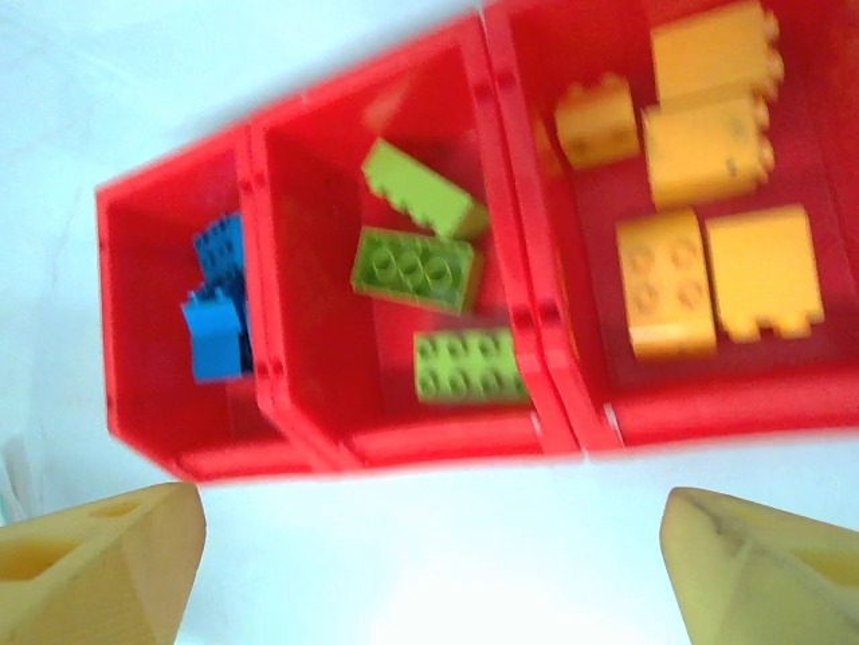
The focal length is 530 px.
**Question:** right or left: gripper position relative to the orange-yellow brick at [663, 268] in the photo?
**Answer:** left

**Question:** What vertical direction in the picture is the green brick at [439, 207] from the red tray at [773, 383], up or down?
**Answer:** up

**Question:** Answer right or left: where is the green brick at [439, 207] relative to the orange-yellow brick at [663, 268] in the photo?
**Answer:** left

